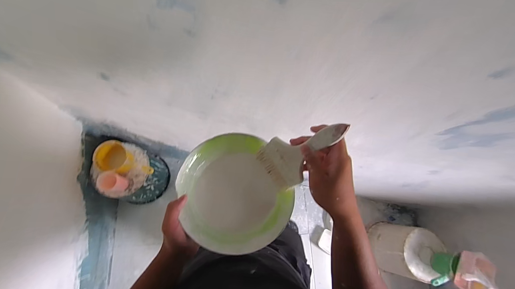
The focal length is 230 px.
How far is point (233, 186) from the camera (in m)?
0.408
